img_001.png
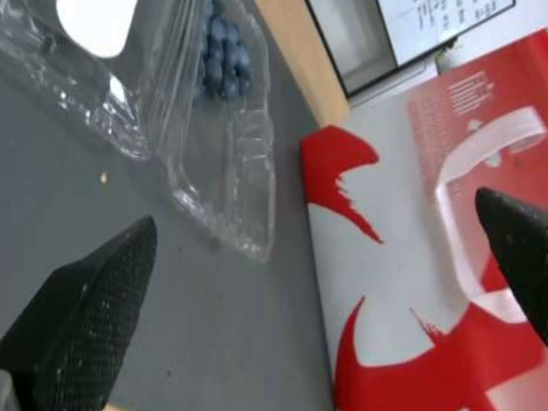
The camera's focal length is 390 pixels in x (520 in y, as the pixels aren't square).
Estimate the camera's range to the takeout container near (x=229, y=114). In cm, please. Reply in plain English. Maybe 35.9 cm.
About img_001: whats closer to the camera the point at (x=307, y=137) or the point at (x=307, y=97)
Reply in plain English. The point at (x=307, y=137) is nearer the lens.
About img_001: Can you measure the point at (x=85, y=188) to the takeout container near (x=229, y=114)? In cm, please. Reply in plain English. The distance is about 17.3 cm.
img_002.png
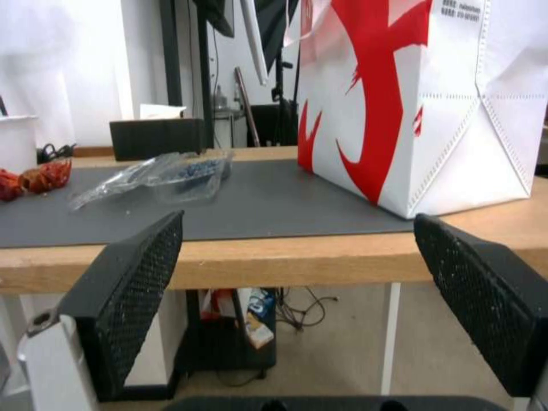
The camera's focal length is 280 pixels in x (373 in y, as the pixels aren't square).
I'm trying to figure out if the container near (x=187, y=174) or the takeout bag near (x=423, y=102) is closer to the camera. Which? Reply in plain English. The takeout bag.
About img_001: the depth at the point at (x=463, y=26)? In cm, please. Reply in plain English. Roughly 269.9 cm.
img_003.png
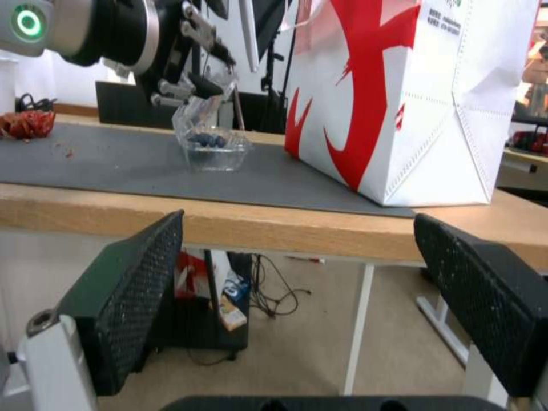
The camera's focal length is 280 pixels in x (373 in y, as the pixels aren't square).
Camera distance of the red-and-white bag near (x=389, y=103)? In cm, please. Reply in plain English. It's about 36.3 cm away.
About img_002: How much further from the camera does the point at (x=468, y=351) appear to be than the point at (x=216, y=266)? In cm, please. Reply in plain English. Depth difference is 103.2 cm.
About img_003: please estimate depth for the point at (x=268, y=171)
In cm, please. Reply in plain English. I'd estimate 47.7 cm.
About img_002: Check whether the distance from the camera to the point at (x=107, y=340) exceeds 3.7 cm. Yes
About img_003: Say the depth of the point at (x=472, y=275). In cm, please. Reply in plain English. 8.9 cm or so.
